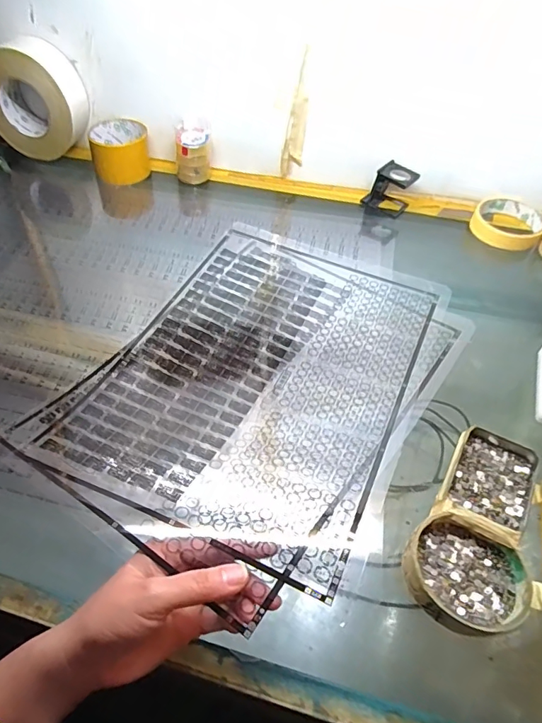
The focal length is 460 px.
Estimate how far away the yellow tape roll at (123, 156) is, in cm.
66.1
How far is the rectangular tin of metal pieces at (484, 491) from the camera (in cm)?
37.5
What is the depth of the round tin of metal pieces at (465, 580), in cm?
33.0
